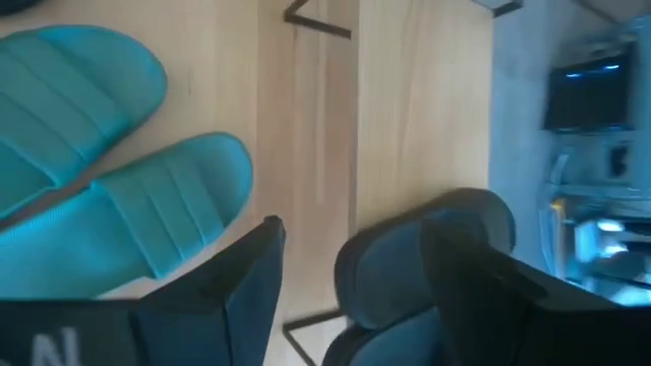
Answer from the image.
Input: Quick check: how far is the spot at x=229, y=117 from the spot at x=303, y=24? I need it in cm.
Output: 15.0 centimetres
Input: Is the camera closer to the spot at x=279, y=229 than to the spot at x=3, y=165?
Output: yes
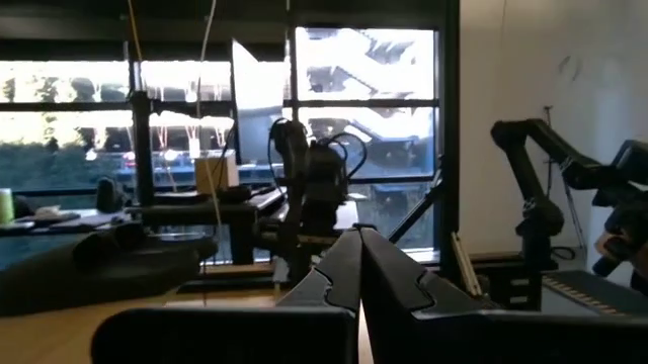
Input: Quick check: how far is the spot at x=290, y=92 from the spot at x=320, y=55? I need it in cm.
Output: 38.2 centimetres
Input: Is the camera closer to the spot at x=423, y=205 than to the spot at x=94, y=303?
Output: no
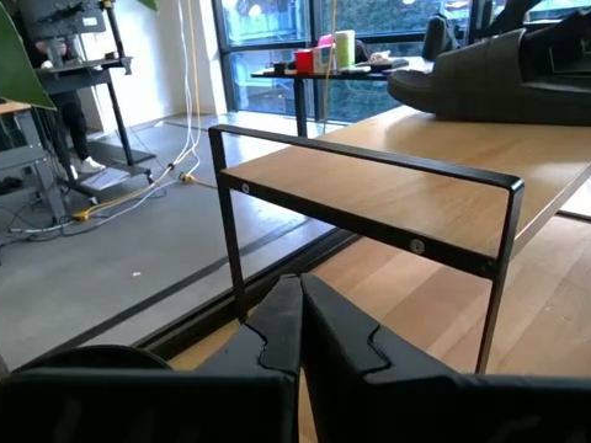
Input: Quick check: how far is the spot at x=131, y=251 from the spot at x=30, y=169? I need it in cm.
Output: 102.2 centimetres
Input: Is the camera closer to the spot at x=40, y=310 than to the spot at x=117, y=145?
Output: yes
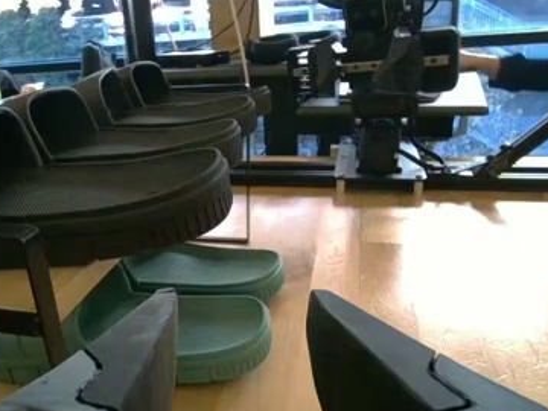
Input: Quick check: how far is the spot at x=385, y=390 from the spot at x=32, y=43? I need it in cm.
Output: 358.3 centimetres
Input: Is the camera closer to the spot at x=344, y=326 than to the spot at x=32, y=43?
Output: yes
